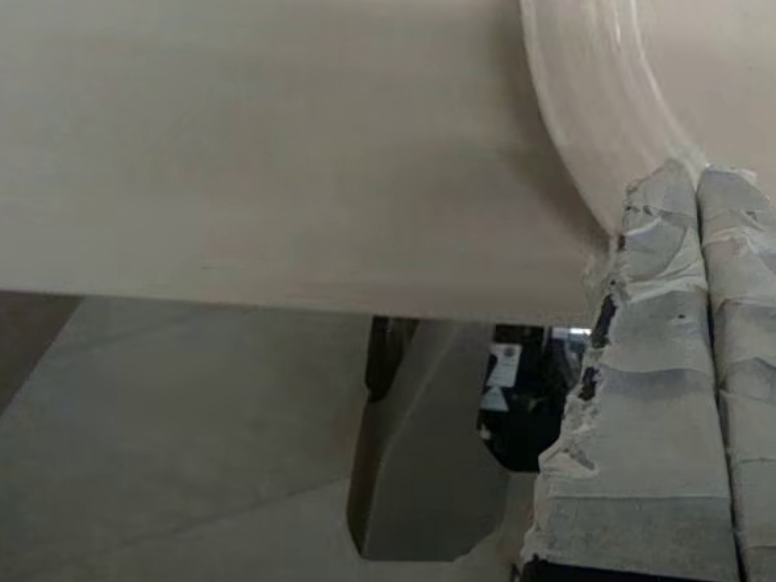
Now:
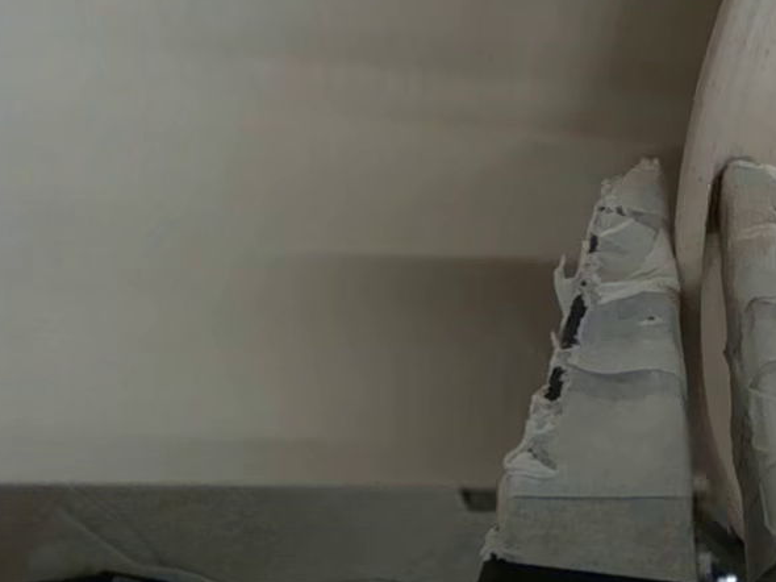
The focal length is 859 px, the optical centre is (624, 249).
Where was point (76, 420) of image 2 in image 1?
[42, 217]
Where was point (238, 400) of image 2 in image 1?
[179, 206]
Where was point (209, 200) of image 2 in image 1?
[172, 27]
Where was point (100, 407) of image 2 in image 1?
[64, 205]
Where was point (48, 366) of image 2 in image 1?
[25, 164]
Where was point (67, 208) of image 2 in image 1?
[60, 25]
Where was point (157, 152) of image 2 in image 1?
out of view
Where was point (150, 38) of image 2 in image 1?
out of view
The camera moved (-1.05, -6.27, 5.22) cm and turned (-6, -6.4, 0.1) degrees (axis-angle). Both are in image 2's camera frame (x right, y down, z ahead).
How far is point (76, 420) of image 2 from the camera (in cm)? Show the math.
Same point in image 1: (42, 217)
Lens distortion: small
Without the rotation = (42, 217) rotated by (6, 6.4, -0.1) degrees = (168, 132)
Disparity in y = 132 − 420 = -288 px
Pixels from centre = 132 − 249 = -117 px
Depth = (focal length × move down − pixels from centre × move ahead) / disparity = (859 × (-6.27) − (-117) × 5.22) / (-288) = (-5385.93 − (-610.74)) / (-288) = -4775.19 / (-288) = 16.6 cm
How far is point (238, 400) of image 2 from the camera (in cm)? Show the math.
Same point in image 1: (179, 206)
Lens distortion: small
Without the rotation = (179, 206) rotated by (6, 6.4, -0.1) degrees = (291, 120)
Disparity in y = 120 − 400 = -280 px
Pixels from centre = 120 − 249 = -129 px
Depth = (focal length × move down − pixels from centre × move ahead) / disparity = (859 × (-6.27) − (-129) × 5.22) / (-280) = (-5385.93 − (-673.38)) / (-280) = -4712.55 / (-280) = 16.8 cm
